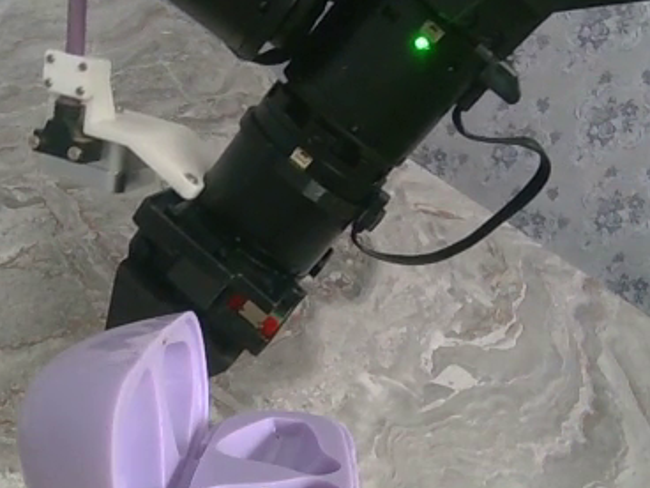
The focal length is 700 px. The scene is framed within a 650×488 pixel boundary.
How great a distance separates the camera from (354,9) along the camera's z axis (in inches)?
9.46

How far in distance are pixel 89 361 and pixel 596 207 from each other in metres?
0.689

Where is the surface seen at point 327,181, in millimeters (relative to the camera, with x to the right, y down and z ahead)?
(0, -22, 252)

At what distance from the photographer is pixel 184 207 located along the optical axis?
0.258m

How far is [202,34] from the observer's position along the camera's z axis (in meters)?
0.671

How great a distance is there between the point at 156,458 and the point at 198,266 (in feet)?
0.570

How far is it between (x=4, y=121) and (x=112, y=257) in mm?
137

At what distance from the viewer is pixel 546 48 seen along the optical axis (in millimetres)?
652

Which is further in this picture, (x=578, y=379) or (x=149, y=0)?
(x=149, y=0)

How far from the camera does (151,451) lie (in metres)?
0.069

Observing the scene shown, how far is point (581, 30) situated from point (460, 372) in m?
0.339

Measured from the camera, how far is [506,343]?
20.31 inches

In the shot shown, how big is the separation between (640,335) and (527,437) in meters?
0.209

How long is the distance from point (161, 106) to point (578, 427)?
0.388m

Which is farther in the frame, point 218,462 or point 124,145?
point 124,145

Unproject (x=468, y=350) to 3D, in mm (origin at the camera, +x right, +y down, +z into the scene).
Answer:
(99, 75, 492)

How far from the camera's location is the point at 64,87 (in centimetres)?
25.7

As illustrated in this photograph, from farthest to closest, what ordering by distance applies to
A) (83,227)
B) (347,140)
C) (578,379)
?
(578,379) → (83,227) → (347,140)

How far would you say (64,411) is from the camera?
63 mm

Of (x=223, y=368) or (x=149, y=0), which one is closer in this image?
(x=223, y=368)

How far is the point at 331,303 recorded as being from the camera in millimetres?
466

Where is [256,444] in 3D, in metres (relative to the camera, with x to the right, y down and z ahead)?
(-0.008, 0.024, 0.082)

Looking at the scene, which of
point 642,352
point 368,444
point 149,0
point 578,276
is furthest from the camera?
point 149,0
